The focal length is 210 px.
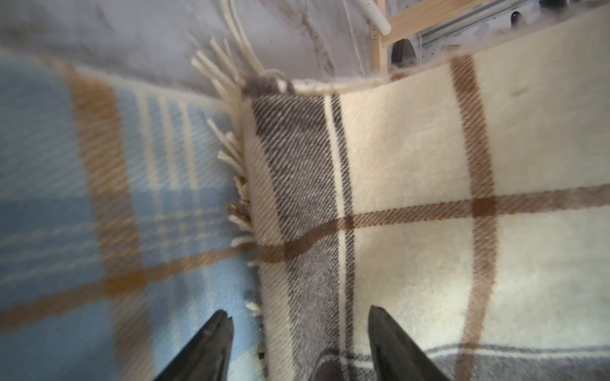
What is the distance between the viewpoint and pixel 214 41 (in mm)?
118

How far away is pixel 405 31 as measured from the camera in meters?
0.275

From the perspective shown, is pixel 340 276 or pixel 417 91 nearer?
pixel 417 91

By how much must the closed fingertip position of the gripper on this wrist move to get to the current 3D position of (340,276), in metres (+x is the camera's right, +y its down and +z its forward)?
(0.024, -0.005, 0.037)

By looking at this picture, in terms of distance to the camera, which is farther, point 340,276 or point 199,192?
point 340,276

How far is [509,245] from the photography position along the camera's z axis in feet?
0.350

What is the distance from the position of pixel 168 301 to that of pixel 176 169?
55mm

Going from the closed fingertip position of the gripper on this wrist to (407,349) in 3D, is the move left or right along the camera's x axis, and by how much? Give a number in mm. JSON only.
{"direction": "right", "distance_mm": 33}

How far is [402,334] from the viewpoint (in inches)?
2.90

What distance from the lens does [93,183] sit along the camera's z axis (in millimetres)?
77

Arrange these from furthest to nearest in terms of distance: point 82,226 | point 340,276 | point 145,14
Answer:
1. point 340,276
2. point 145,14
3. point 82,226

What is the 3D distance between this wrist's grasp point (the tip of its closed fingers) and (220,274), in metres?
0.048

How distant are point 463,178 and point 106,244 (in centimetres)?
15.9

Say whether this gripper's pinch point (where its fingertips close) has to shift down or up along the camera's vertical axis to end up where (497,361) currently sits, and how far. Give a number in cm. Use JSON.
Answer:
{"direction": "down", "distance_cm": 3.8}

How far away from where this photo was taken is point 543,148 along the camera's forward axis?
9.5 centimetres

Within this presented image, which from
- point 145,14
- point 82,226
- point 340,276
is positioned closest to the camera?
point 82,226

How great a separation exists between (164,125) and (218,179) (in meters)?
0.032

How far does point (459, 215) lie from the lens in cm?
11.2

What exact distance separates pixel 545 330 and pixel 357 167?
12.6 cm

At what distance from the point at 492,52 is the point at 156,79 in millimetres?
153

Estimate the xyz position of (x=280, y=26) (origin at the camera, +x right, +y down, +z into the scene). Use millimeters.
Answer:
(-15, -118, 156)

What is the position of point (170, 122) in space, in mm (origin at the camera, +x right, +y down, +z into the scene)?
(-58, -32, 95)

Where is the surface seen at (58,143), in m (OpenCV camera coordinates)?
(-0.081, -0.017, 0.071)

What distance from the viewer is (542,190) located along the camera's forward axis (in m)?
0.098

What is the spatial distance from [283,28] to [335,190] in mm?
125

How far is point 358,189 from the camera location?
0.406 ft
